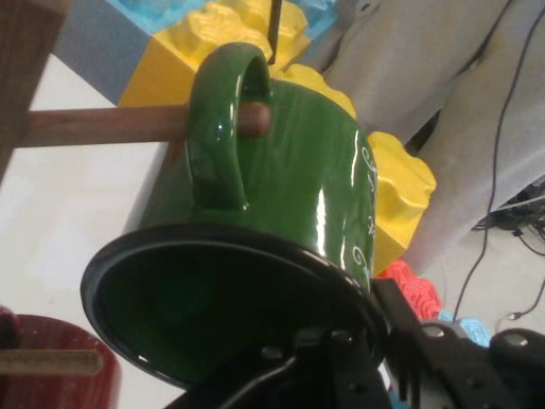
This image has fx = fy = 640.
Question: distance the red mug at pixel <4, 391> and point <341, 37>
I need it in centimeters. A rough figure will do.
Answer: 86cm

Question: Out of the red mug at pixel <4, 391> and point <459, 49>, which is closer in?
Answer: the red mug at pixel <4, 391>

Question: Which one's further back, point <2, 173> or point <516, 145>?
Answer: point <516, 145>

Question: What depth would a depth sensor at the camera report for point <331, 53> in centimeters? A rough figure will do.
Answer: 105cm

Question: how far is point <532, 60> from point <2, 173> in real life
I need it in centimeters. A rough figure will do.
Answer: 74cm

Question: How far are point <459, 49> and point <384, 169> from each other in centimeters? A rough figure will do.
Answer: 18cm

